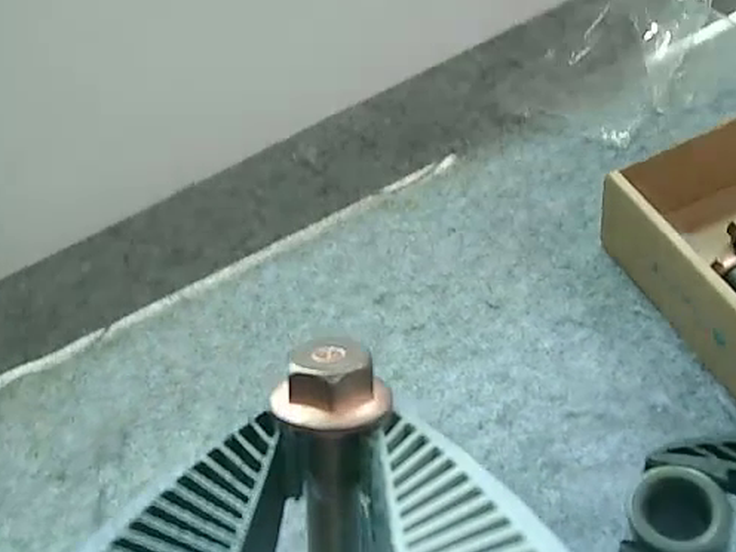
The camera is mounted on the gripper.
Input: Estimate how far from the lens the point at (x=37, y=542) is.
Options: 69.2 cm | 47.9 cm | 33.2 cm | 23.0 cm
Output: 33.2 cm
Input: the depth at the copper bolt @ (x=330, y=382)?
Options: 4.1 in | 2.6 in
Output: 4.1 in
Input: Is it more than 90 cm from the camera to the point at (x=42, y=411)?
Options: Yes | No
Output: No
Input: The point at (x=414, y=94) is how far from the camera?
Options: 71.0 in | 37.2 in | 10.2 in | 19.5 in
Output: 19.5 in
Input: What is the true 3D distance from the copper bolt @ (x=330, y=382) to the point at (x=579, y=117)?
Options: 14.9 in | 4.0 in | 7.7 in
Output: 14.9 in
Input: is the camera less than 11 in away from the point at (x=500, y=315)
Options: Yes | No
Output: No
